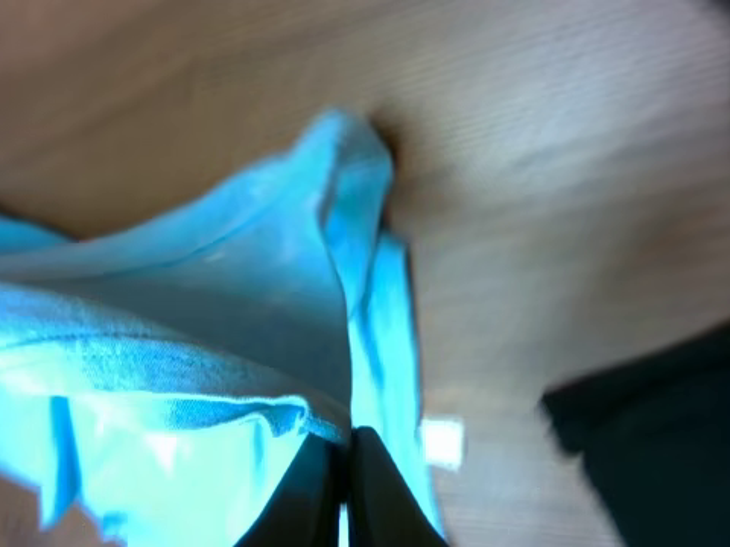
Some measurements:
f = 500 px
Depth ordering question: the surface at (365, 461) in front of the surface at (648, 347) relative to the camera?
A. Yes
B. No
A
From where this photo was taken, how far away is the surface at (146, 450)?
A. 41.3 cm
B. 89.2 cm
A
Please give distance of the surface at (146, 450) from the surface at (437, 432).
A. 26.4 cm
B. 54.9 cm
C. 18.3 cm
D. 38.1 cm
A
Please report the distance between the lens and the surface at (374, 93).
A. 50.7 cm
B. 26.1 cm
B
